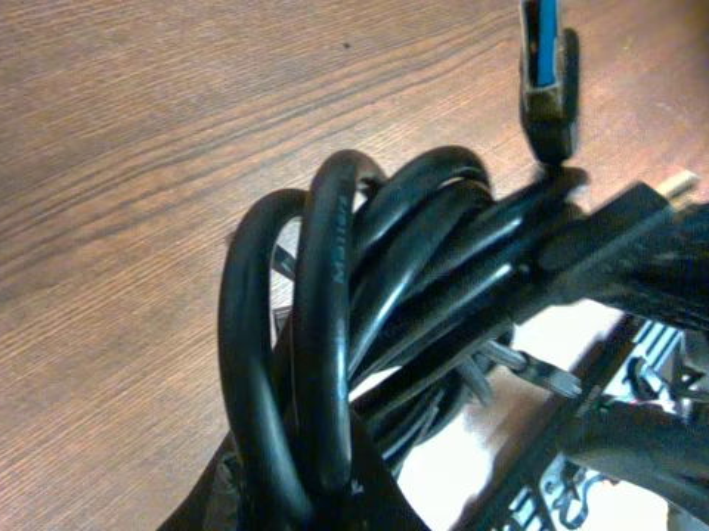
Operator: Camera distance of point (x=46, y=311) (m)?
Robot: Around 0.211m.
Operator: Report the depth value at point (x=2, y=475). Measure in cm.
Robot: Around 20.1cm.
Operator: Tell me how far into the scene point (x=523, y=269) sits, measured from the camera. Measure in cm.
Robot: Around 11.0cm.
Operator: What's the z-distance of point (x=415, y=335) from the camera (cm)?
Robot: Around 10.3cm.
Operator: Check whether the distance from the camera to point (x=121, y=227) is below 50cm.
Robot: Yep.
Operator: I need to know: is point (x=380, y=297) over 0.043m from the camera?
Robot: Yep.
